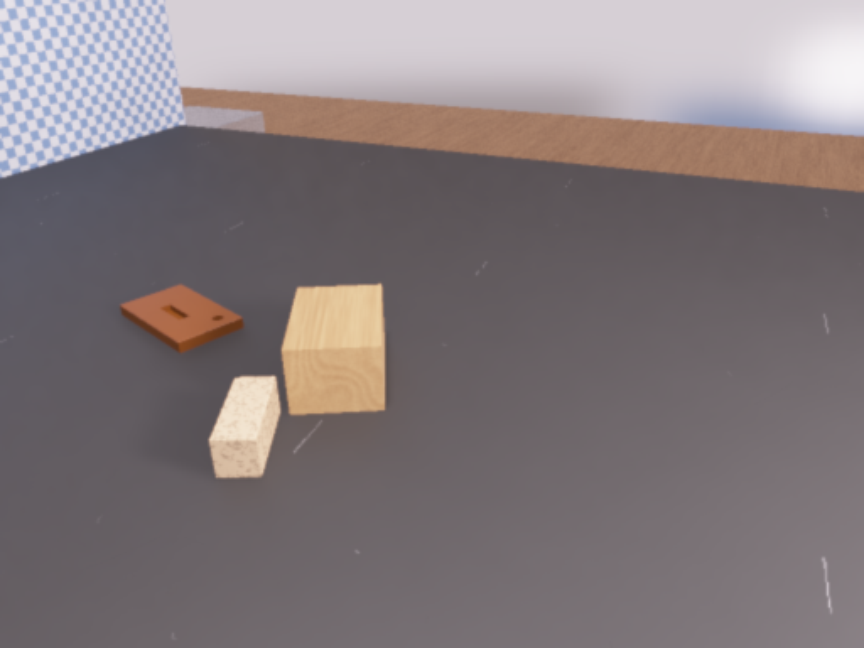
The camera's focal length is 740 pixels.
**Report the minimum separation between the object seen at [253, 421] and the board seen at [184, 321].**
roughly 99 mm

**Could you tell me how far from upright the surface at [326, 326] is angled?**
roughly 90°

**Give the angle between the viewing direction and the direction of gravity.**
roughly 63°

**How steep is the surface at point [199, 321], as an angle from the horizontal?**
roughly 0°

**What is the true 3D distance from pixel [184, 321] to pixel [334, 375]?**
roughly 170 mm

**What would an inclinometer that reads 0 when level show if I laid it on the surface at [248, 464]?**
roughly 90°

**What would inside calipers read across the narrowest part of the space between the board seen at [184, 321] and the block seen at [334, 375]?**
roughly 58 mm

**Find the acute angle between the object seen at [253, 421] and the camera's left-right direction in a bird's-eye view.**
roughly 89°

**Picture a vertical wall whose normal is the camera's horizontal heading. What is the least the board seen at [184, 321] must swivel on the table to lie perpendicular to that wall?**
roughly 45°

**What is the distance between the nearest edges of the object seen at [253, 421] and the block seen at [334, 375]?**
roughly 6 mm

